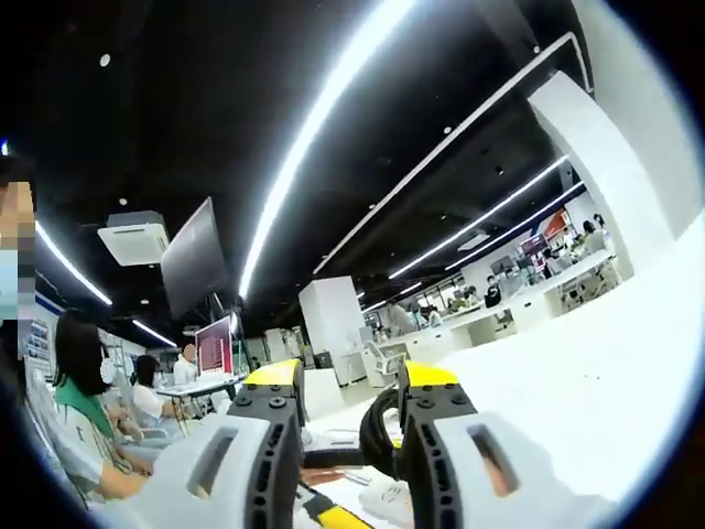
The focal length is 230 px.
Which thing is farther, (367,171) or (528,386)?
(367,171)

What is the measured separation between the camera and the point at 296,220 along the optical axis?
128.51 inches

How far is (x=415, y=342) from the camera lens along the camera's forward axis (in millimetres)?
2856

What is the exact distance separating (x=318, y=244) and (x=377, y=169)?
5.678 feet

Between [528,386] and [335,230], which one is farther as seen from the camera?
[335,230]

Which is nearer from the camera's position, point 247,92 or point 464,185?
point 247,92

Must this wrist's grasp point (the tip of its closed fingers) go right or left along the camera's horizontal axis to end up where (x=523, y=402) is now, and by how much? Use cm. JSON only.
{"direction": "right", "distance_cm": 29.9}

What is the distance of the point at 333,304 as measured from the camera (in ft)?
16.332

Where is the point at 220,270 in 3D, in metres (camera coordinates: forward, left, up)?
(0.753, 0.475, -0.028)

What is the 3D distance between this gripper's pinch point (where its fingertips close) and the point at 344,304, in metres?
5.019

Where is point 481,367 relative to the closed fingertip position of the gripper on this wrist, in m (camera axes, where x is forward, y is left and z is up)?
(0.472, -0.403, -0.277)

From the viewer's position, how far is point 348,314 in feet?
16.337

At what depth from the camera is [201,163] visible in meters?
1.927

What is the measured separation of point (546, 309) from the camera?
5.050 feet

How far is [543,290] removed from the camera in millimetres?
1635

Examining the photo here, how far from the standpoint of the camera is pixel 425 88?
1777 millimetres

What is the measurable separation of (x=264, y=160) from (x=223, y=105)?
32.09 inches

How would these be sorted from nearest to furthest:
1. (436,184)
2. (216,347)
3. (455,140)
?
(216,347) < (455,140) < (436,184)

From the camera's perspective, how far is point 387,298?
17.767 feet

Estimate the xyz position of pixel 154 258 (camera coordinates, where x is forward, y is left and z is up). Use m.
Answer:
(2.320, 2.667, 0.060)

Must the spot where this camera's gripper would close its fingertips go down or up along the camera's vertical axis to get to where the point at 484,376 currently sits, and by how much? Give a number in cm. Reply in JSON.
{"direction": "down", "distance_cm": 26.2}

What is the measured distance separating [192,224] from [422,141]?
102.31 inches

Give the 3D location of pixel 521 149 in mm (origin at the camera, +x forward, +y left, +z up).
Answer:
(2496, -2572, 1716)

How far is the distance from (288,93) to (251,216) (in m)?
1.748

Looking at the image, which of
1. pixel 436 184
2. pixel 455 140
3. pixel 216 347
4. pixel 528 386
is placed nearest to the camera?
pixel 528 386

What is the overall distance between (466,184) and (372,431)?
3.820m

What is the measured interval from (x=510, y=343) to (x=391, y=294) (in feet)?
15.427
